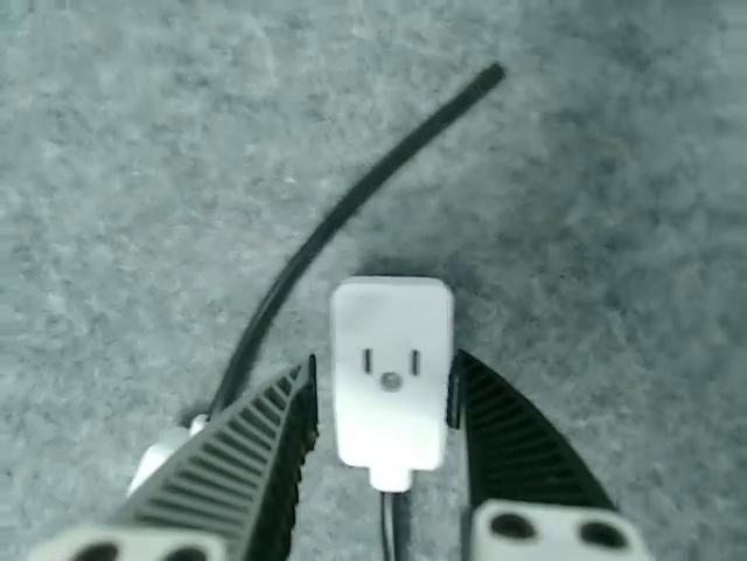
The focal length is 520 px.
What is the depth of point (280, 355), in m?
0.155
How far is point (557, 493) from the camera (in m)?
0.082
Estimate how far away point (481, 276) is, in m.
0.149
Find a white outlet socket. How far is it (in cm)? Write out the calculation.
Pixel: (390, 369)
Opposite edges: (392, 277), (392, 492)
Size in the image = 492 − 277 = 215 px
Actual size ≈ 5.8 cm
Depth = focal length × actual size / size in the image = 520 × 5.8 / 215 = 14.0 cm
